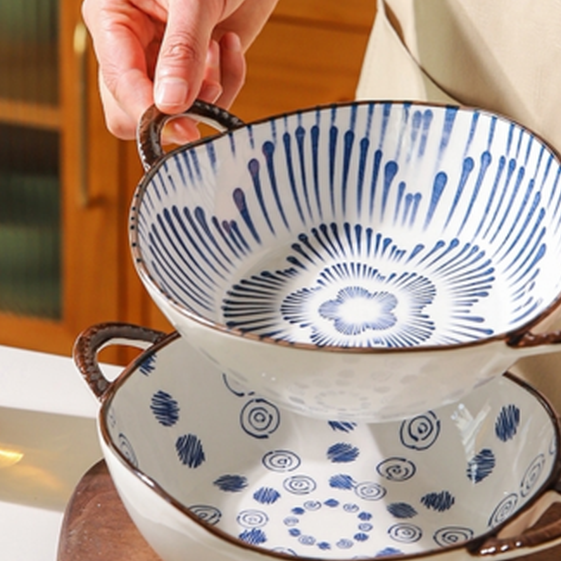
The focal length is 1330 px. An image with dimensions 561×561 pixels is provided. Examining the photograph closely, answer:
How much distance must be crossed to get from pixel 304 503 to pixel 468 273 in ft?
0.56

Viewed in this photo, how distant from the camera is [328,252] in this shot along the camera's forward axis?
830 mm

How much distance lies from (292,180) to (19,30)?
47.5 inches

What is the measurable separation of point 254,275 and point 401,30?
0.40m

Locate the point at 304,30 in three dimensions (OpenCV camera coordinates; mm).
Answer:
(32, -336, 1791)

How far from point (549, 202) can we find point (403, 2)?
40cm

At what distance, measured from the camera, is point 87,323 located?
2.07m

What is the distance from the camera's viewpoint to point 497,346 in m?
0.61

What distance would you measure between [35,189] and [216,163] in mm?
1280

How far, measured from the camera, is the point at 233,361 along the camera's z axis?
64 centimetres

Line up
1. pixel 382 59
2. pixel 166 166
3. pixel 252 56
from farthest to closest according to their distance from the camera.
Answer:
1. pixel 252 56
2. pixel 382 59
3. pixel 166 166

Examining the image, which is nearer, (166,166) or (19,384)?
(166,166)

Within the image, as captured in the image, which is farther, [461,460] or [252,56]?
[252,56]

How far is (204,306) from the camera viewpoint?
2.46 feet

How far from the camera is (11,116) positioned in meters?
2.00

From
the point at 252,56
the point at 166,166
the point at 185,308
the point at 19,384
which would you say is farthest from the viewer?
the point at 252,56

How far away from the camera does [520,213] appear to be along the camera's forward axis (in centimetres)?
79

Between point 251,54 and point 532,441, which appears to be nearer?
point 532,441

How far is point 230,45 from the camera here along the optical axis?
1005mm

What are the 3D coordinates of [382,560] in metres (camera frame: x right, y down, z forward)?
(0.05, 0.14, 0.64)

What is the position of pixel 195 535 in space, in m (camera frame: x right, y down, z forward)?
(-0.04, 0.13, 0.66)

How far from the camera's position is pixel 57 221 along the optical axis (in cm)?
204

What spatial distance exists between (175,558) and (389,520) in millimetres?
164
